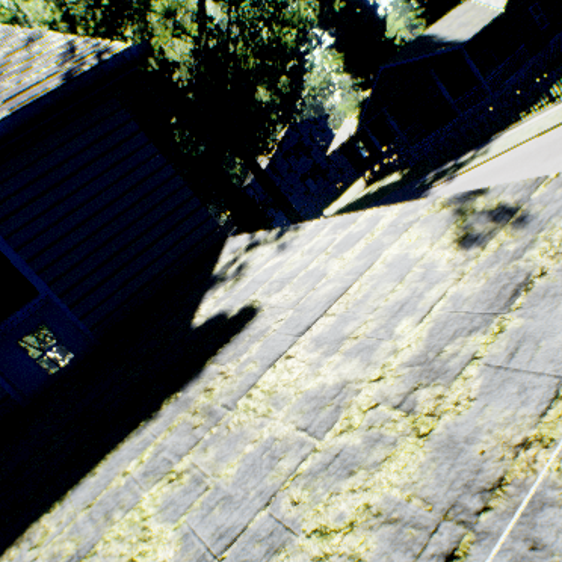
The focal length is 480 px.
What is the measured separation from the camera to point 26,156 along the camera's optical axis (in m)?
5.59

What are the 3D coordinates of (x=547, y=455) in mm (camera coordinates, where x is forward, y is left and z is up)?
(1317, -748, -492)

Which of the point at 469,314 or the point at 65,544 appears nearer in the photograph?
the point at 469,314

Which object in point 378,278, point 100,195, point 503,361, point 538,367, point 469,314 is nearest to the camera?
point 538,367

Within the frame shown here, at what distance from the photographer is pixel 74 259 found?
5.59m

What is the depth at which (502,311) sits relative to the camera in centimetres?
196

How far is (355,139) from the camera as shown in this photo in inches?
1845

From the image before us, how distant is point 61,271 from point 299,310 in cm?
355

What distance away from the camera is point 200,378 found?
3.12 m

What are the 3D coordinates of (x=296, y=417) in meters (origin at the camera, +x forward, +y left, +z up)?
(2.14, -0.07, -0.62)

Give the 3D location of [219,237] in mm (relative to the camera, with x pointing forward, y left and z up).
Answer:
(6346, 792, 534)

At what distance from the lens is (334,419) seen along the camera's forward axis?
1.98m

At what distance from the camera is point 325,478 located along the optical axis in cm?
172

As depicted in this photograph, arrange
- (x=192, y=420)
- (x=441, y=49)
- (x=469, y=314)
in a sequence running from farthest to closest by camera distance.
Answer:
(x=441, y=49) → (x=192, y=420) → (x=469, y=314)

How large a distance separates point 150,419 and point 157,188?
3769 millimetres

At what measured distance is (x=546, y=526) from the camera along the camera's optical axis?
45.6 inches

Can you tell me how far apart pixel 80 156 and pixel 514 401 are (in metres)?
5.60

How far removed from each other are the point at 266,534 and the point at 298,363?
1.02 metres

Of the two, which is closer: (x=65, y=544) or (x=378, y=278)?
(x=65, y=544)

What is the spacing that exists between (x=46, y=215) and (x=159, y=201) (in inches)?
51.0

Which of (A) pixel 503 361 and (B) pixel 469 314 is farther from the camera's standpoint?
(B) pixel 469 314

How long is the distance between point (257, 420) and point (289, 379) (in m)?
0.28

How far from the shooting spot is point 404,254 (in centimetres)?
295
